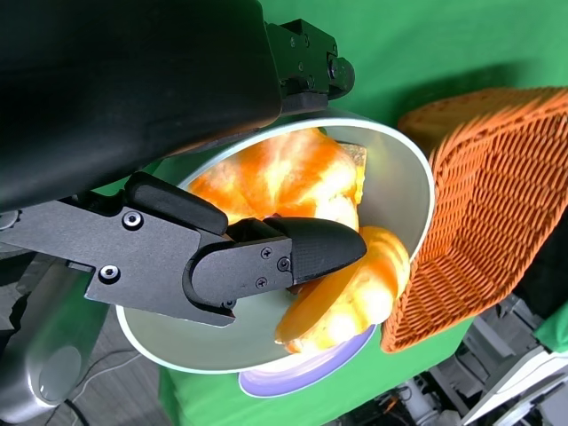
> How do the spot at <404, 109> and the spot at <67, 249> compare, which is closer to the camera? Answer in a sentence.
The nearer one is the spot at <67, 249>.
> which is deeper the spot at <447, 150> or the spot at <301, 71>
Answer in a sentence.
The spot at <447, 150> sits farther back.
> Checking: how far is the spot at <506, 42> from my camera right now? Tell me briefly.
298 millimeters.
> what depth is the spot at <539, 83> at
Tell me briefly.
Close to 351 millimeters.
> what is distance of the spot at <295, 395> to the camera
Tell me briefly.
Looks like 586 millimeters.
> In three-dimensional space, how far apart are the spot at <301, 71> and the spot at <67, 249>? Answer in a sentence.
That's roughly 105 millimeters.
